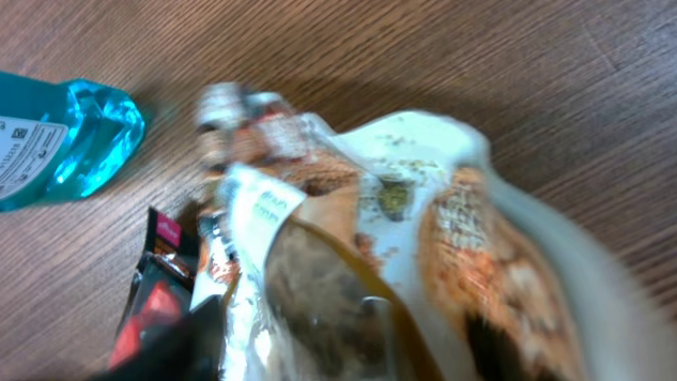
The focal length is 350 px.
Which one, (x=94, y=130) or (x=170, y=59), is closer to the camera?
(x=94, y=130)

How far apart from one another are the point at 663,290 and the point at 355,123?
0.136 metres

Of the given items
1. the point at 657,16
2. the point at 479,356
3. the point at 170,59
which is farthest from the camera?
the point at 170,59

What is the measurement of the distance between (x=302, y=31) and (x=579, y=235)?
0.473 feet

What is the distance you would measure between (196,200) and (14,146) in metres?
0.069

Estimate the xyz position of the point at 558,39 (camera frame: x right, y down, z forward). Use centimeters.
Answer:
(8.6, -5.9, 13.4)

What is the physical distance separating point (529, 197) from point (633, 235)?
4.0 centimetres

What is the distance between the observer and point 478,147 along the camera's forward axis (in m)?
0.142

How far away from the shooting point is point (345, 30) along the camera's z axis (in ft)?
0.496

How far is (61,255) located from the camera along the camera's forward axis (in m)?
0.190

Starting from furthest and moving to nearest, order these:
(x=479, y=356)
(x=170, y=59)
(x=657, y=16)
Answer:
(x=170, y=59), (x=657, y=16), (x=479, y=356)

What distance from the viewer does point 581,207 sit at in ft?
0.444

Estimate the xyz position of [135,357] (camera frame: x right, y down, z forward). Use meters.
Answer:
(-0.037, 0.030, 0.062)

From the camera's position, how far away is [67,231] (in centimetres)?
18.8

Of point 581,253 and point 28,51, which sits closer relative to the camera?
point 581,253

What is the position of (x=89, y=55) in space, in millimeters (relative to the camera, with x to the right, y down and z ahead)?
(-131, -71, 180)

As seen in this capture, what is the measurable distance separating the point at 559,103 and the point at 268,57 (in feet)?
0.408

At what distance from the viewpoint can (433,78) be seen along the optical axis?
145mm

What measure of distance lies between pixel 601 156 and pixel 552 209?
0.088 feet

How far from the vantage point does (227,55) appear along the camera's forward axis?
16.4 centimetres

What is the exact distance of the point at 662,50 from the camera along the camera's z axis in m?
0.127

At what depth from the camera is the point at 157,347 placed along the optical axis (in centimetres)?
6.6

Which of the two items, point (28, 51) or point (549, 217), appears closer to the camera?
point (549, 217)
